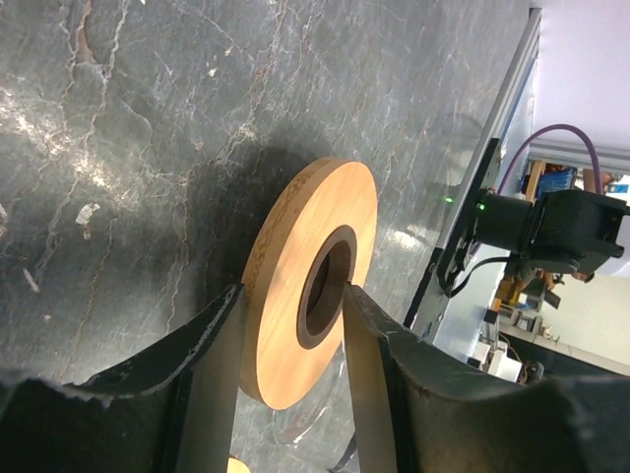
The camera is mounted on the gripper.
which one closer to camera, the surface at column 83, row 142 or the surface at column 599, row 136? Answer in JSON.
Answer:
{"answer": "surface at column 83, row 142"}
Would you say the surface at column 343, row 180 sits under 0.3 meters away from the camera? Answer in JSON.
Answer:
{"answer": true}
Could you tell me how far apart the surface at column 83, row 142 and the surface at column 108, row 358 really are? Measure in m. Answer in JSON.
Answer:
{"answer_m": 0.072}
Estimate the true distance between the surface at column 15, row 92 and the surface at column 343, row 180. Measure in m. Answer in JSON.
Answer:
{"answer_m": 0.120}
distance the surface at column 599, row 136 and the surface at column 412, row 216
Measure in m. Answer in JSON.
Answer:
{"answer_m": 0.578}
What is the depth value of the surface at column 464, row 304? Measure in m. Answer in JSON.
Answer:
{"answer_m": 0.684}
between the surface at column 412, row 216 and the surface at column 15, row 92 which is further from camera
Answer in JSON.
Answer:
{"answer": "surface at column 412, row 216"}
